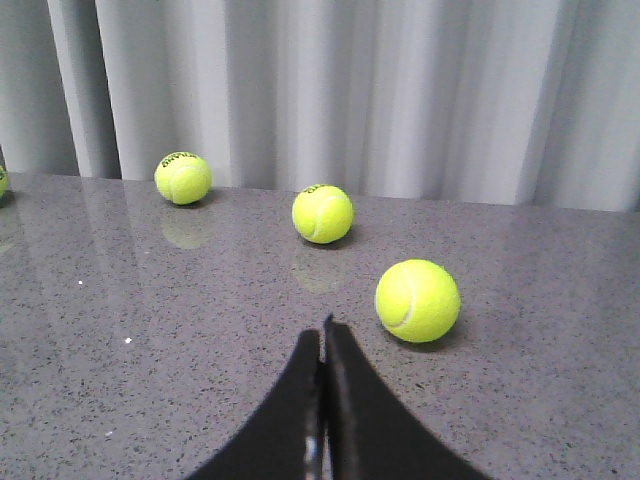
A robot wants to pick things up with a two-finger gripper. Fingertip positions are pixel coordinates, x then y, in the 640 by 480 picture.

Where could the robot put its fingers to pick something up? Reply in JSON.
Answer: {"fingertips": [[369, 314], [469, 299]]}

